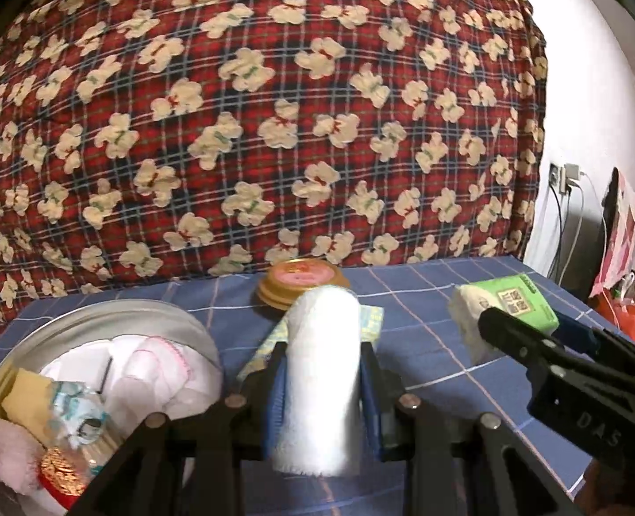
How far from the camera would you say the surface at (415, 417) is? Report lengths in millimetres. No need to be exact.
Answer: 65 millimetres
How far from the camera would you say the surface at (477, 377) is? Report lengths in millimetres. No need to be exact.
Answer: 231 millimetres
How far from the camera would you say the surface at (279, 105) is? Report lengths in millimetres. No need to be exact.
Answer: 344 millimetres
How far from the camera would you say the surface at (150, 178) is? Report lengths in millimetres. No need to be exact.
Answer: 327 millimetres
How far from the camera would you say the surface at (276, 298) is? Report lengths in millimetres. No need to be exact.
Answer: 313 millimetres
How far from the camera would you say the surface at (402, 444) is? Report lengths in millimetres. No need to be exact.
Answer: 61 millimetres
